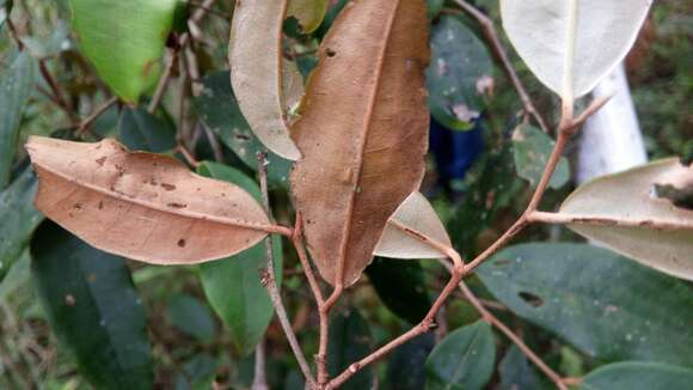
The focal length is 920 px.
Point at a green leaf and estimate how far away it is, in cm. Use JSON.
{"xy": [240, 278], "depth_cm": 38.3}
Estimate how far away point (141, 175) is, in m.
0.30
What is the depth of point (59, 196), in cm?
29.8
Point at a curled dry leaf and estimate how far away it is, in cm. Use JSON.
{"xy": [143, 203], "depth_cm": 30.1}
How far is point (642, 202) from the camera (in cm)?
29.3
